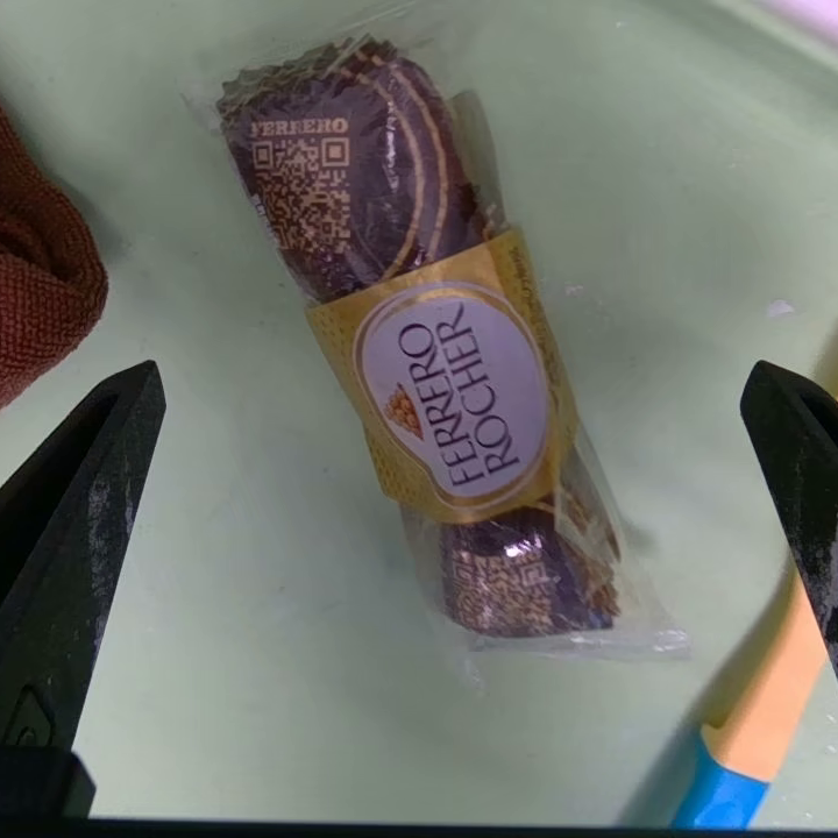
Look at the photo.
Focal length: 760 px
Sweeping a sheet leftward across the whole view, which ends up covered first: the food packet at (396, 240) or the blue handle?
the blue handle

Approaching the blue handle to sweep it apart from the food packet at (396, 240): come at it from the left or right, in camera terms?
left

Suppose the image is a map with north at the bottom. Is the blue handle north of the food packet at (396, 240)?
yes

